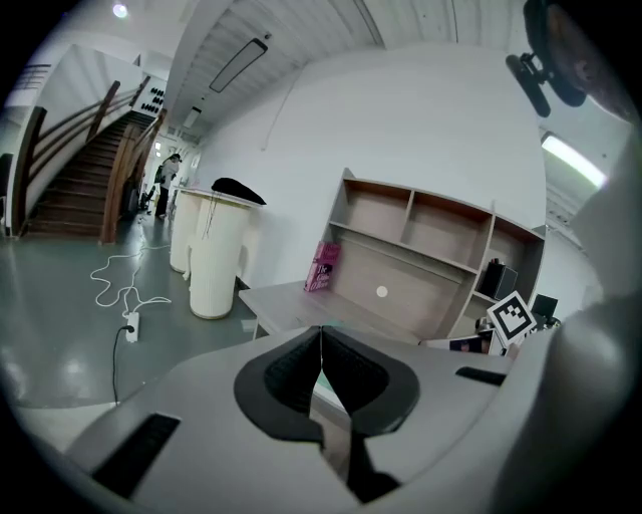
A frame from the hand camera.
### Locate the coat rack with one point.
No coat rack visible

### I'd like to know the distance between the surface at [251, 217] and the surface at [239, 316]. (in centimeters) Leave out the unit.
82.0

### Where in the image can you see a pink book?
[324, 266]

